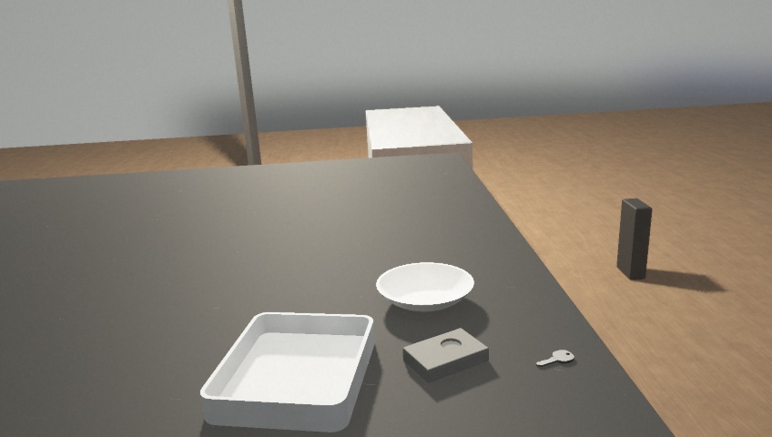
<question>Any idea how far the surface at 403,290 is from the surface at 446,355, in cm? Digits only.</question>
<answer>16</answer>
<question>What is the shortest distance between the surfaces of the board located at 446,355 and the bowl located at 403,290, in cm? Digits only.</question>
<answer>4</answer>
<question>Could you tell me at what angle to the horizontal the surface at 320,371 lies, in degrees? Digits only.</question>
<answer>0</answer>
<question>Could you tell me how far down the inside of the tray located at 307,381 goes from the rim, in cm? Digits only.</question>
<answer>2</answer>
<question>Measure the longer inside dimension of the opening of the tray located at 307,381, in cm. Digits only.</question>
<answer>14</answer>
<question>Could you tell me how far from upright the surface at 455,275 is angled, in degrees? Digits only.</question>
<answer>39</answer>
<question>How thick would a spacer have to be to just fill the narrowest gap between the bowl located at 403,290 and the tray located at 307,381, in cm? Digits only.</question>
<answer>5</answer>
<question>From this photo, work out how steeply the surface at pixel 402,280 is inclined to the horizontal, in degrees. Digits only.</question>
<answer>39</answer>
